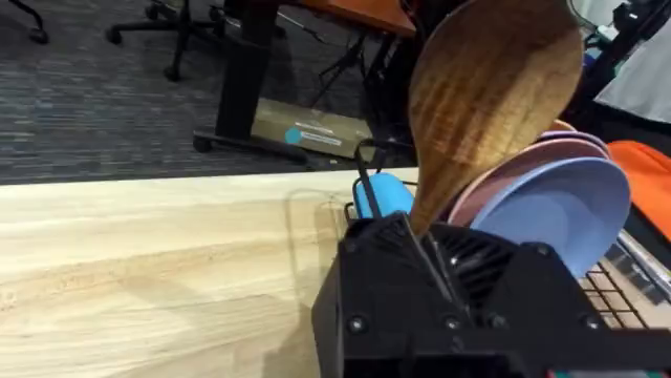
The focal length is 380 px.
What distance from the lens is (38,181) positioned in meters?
1.315

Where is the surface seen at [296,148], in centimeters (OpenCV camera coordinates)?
(-17.5, -21.3, 183.7)

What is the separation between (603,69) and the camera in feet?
4.254

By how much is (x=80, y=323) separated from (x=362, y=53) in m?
2.128

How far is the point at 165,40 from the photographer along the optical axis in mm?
2206

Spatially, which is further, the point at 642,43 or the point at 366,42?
the point at 366,42

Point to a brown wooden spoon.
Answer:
(493, 95)

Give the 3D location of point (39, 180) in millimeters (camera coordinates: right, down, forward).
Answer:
(-1014, -45, 1320)

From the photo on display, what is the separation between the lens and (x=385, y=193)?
1.185 ft

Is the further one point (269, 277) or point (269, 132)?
point (269, 132)

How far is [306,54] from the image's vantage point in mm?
2664

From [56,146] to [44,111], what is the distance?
8.32 inches

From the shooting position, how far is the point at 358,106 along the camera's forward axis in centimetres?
238.6

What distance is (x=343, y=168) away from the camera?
6.358 ft

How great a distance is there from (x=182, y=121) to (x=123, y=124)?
251 millimetres

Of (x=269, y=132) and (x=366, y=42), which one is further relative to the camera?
(x=366, y=42)

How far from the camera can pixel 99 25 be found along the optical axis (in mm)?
2085

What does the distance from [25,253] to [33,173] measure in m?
1.318
